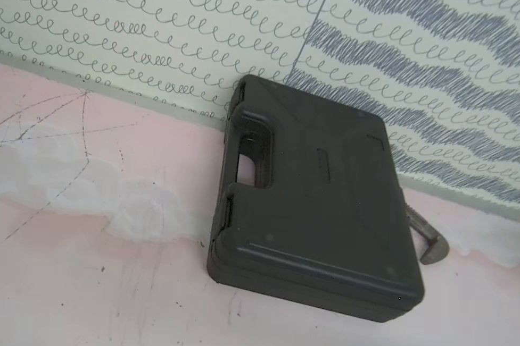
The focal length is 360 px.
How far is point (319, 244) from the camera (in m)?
0.305
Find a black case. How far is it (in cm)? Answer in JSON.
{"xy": [310, 238], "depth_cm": 30.6}
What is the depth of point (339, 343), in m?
0.330
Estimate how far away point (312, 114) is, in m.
0.403
